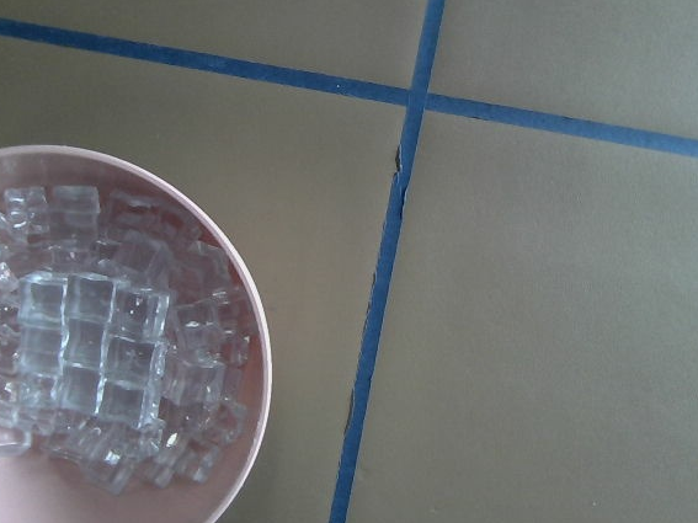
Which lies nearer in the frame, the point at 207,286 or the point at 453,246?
the point at 207,286

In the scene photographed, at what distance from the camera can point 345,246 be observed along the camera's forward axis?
344 millimetres

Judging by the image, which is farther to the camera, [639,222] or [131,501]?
[639,222]

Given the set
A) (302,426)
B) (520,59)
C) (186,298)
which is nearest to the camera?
(186,298)

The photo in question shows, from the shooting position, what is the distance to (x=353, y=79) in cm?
33.5

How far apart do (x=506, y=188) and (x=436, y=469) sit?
0.177 meters

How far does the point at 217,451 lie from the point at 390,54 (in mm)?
244

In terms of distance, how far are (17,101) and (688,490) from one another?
47.3 cm

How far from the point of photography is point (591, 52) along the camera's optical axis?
329 mm

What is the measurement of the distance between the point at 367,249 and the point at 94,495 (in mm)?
205

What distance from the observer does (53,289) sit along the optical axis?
0.296 metres

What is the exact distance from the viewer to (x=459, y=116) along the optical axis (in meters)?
0.335

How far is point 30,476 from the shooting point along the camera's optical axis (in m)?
0.317

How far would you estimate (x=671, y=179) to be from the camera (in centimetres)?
33.3

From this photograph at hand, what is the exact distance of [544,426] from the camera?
0.349 meters

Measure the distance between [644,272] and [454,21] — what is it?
0.187m

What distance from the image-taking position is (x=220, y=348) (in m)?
0.300

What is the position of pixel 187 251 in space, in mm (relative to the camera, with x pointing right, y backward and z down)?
(-84, -298, -5)

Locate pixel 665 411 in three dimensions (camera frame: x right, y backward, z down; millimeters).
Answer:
(193, -345, 92)

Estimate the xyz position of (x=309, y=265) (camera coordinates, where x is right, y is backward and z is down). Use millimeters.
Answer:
(-24, -345, 2)

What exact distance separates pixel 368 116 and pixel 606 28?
147 mm

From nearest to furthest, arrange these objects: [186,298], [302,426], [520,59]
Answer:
[186,298] < [520,59] < [302,426]
